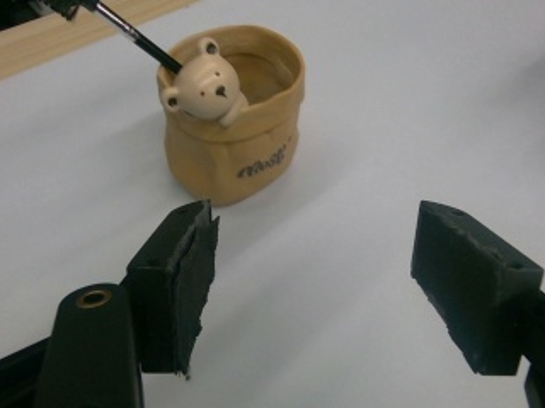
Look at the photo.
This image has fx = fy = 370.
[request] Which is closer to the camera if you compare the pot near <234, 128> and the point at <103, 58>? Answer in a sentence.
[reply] Of the pot near <234, 128> and the point at <103, 58>, the one in front from the camera's view is the pot near <234, 128>.
